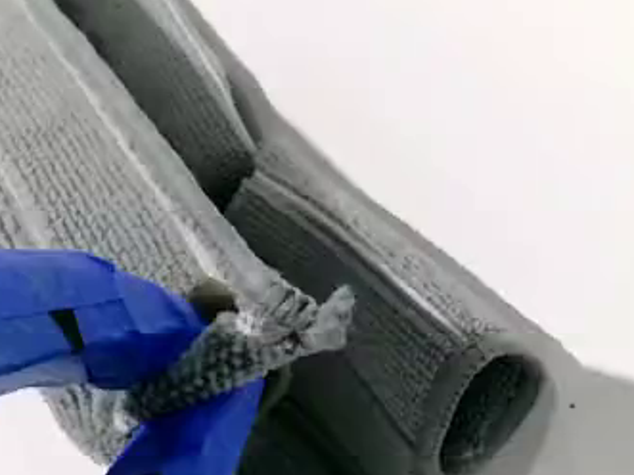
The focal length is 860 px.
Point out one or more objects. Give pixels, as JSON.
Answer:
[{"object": "towel", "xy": [60, 138]}]

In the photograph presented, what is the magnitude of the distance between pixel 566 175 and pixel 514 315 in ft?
0.100

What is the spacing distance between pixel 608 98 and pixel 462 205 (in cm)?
3.9

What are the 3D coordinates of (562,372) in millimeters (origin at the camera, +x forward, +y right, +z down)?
(170, 48, 27)

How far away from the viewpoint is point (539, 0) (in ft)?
0.563

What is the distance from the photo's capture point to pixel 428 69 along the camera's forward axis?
193mm

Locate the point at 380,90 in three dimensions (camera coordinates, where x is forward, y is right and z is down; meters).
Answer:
(0.204, 0.015, -0.034)

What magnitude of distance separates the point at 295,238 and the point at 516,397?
5.5 centimetres

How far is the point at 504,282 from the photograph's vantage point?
7.06 inches

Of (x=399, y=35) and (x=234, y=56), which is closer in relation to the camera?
(x=399, y=35)

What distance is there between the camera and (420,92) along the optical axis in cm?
19.5

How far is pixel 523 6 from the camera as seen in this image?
17.4 cm

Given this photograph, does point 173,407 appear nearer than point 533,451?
Yes

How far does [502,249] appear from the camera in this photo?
180 millimetres

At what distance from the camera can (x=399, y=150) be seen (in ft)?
0.657

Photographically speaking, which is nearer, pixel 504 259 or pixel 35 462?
pixel 504 259

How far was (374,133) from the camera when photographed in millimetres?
206

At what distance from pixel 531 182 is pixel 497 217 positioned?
0.035 feet
